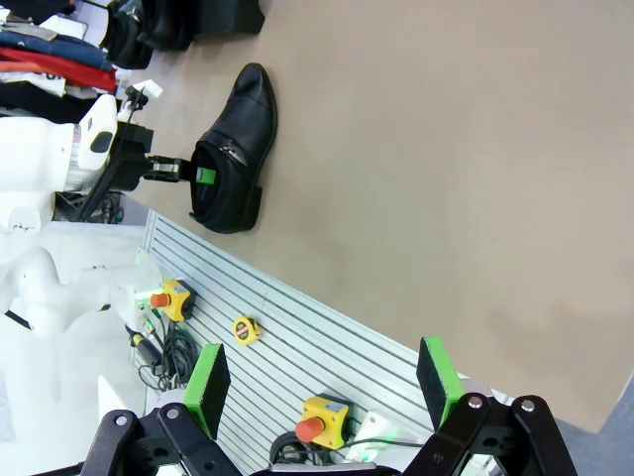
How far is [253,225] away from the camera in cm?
55.0

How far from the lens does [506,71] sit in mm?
339

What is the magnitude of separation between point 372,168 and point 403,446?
1.454 ft

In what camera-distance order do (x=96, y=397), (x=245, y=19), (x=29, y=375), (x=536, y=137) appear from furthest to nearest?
1. (x=96, y=397)
2. (x=29, y=375)
3. (x=245, y=19)
4. (x=536, y=137)

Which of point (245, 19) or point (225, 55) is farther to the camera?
point (225, 55)

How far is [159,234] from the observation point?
0.96 metres

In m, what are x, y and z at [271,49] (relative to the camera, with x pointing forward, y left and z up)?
(0.542, 0.073, 0.330)

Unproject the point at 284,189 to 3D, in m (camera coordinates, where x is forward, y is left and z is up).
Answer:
(0.521, 0.044, 0.081)

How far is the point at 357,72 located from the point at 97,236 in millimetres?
1923

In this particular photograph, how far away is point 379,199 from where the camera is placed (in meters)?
0.43

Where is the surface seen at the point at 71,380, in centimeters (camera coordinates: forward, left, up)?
(177.5, 151.9, -84.0)

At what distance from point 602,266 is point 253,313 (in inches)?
25.20

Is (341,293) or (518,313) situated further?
(341,293)

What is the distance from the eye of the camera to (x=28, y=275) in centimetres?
63.0

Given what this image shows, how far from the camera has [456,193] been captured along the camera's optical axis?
0.38 m

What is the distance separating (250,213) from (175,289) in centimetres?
42.5

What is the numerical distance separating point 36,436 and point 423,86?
2.65 metres

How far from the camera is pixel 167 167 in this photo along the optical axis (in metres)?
0.45

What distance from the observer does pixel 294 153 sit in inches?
20.10

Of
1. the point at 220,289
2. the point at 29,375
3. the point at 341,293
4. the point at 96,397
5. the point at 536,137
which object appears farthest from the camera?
the point at 96,397

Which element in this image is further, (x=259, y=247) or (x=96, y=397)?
(x=96, y=397)

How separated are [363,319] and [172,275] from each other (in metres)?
0.65

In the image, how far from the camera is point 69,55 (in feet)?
4.13
